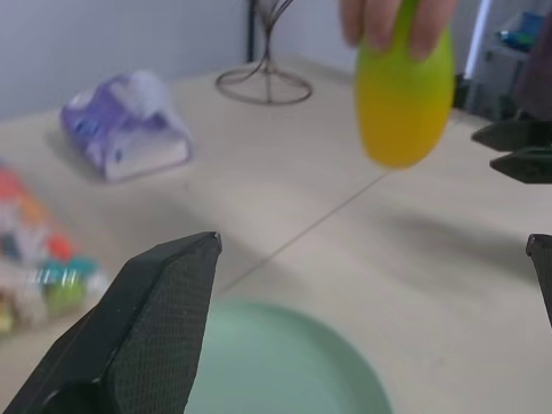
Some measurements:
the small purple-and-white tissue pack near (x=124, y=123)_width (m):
0.10
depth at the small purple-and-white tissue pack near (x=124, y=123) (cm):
45
